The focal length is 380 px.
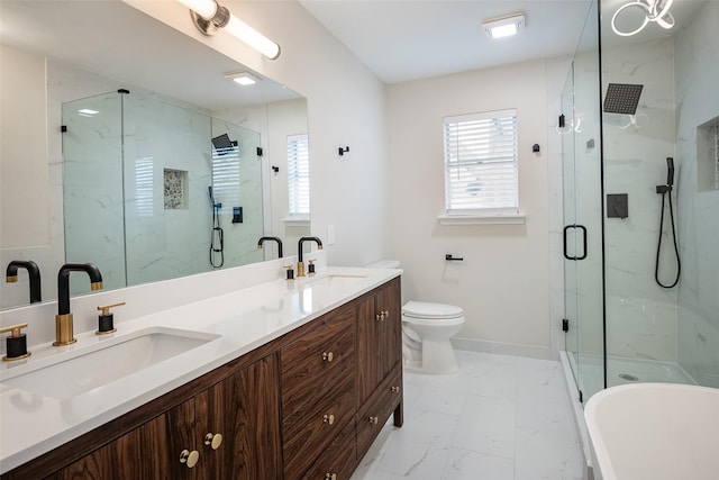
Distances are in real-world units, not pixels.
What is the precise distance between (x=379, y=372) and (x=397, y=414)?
0.49 meters

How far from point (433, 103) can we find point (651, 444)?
2901 mm

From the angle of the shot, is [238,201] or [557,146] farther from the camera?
[557,146]

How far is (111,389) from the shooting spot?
707 mm

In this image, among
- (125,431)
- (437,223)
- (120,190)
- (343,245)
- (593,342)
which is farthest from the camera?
(437,223)

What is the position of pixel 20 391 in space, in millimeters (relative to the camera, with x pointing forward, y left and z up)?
(736, 652, -292)

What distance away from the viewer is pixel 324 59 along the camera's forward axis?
2.47 meters

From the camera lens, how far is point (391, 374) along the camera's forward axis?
205 cm

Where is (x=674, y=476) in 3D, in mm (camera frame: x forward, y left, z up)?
(1149, -947, -709)

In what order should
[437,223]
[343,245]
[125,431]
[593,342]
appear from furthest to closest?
[437,223] > [343,245] > [593,342] > [125,431]

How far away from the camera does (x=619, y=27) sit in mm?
1875

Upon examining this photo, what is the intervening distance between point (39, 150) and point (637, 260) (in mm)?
2558

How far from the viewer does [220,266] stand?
1.62 metres

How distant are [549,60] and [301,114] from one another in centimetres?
212

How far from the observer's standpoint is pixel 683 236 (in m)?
2.05

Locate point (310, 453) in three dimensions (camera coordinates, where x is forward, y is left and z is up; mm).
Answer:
(1272, 163, -710)

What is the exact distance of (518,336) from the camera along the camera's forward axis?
10.6 ft

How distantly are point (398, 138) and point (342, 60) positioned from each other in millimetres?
1041

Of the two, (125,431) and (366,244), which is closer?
(125,431)

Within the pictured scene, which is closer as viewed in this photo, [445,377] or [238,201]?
[238,201]

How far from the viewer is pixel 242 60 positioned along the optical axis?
174cm

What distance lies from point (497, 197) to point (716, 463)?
2339 mm

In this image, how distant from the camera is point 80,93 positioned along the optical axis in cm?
110
